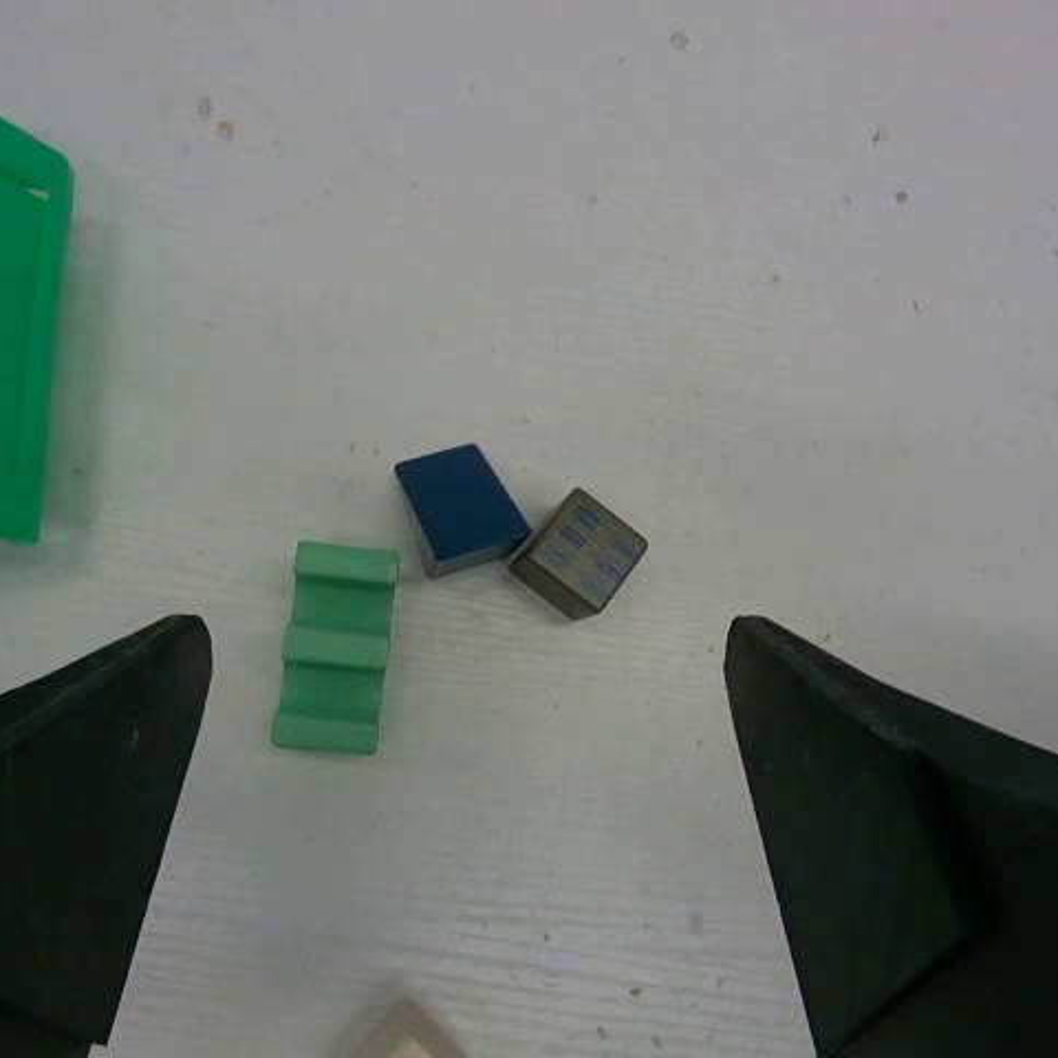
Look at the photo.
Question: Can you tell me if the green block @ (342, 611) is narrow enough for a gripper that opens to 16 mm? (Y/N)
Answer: N

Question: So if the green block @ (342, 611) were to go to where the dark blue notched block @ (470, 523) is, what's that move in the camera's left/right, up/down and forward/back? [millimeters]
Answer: right: 38 mm, then up: 26 mm, then back: 1 mm

